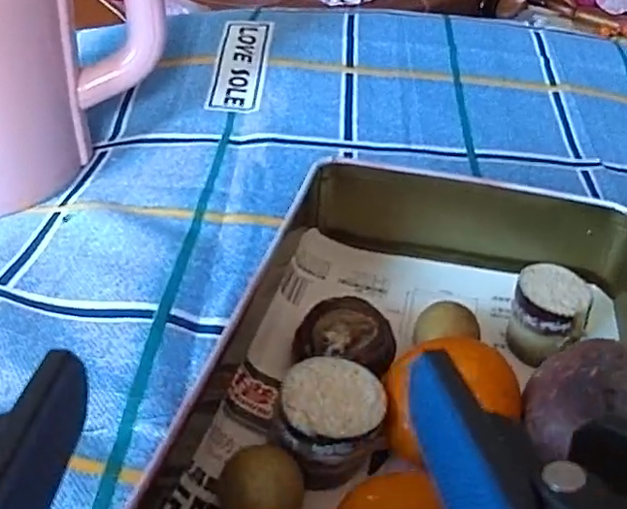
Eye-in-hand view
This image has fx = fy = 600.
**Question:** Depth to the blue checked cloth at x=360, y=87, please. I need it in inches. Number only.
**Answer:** 15.7

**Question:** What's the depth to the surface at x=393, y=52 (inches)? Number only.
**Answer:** 16.5

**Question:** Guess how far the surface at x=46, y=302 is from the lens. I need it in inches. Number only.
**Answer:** 9.4

